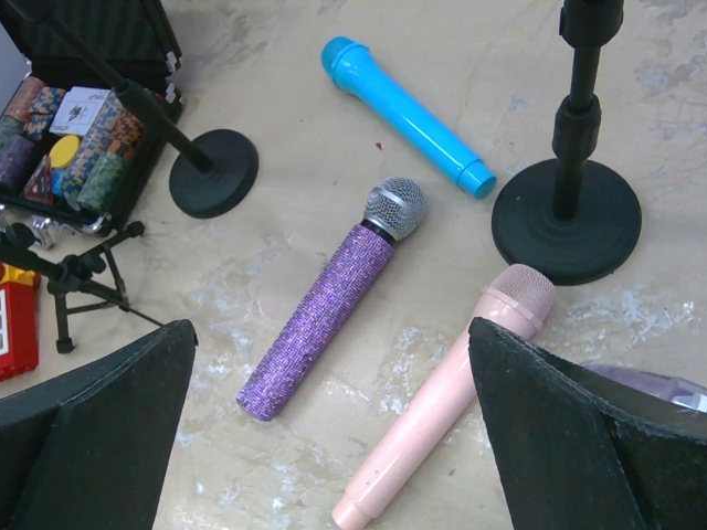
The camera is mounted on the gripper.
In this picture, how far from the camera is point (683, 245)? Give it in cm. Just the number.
36.8
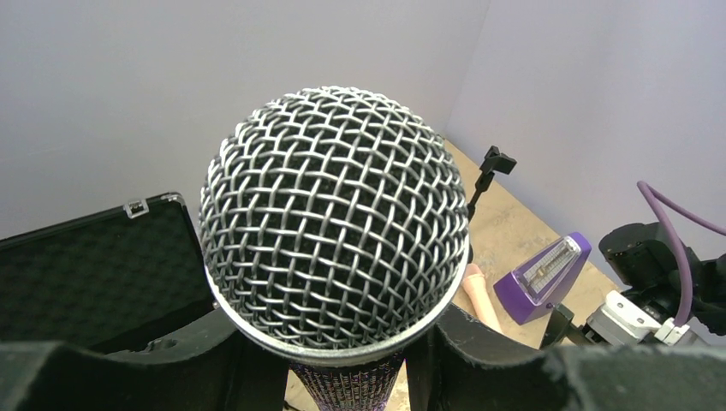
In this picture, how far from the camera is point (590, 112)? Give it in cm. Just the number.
75.5
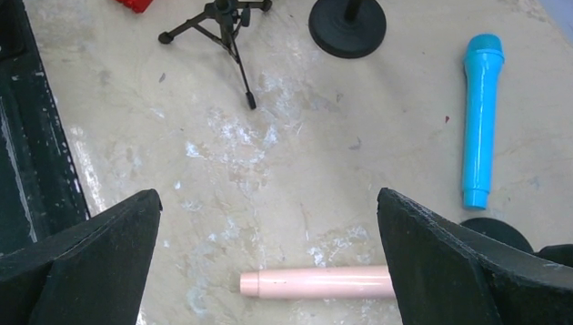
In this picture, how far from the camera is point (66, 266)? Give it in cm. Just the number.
7.6
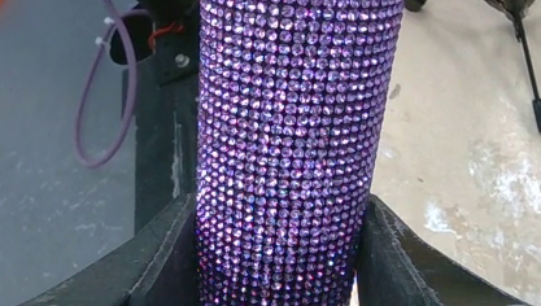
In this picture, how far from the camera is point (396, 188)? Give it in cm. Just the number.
40.9
